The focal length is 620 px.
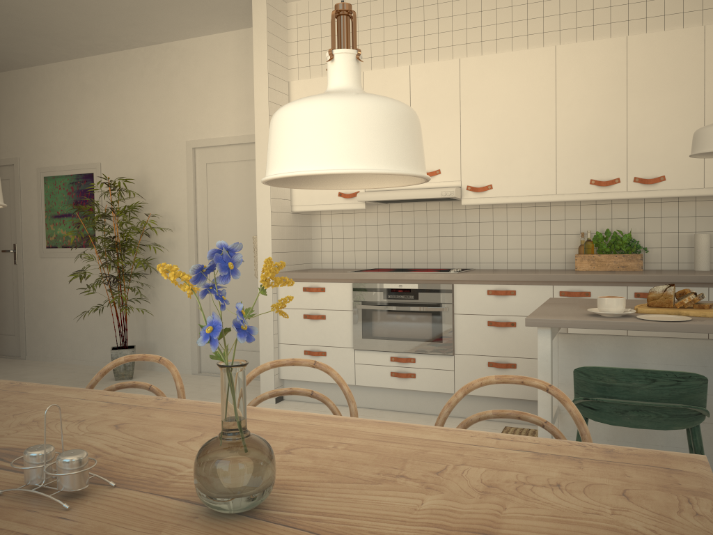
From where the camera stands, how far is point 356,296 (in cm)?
413

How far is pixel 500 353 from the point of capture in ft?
12.4

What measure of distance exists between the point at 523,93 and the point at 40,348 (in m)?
5.15

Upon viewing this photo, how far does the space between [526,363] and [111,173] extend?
4.08 metres

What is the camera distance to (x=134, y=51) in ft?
18.1

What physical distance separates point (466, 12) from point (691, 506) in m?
3.72

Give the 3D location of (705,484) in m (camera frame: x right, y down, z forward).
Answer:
(0.54, 0.34, 0.95)

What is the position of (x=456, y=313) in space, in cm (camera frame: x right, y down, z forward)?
(63, 32, 388)

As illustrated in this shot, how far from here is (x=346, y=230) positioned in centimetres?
477

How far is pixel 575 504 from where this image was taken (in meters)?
0.89

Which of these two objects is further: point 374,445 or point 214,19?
point 214,19

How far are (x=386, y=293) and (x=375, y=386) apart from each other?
0.65 meters

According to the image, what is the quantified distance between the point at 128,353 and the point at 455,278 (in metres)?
2.95

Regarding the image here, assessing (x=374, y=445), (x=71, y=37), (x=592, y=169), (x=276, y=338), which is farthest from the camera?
(x=71, y=37)

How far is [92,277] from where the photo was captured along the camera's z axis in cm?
584

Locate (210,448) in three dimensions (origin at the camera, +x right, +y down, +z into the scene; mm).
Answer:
(-206, 262, 871)

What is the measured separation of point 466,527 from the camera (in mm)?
824

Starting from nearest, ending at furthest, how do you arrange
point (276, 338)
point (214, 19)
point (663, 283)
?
point (663, 283), point (276, 338), point (214, 19)

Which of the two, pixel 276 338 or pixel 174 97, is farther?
pixel 174 97

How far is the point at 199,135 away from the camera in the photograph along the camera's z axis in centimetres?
529

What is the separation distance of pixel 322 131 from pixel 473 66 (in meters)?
3.54

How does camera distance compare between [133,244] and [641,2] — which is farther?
[133,244]

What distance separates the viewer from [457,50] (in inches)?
159
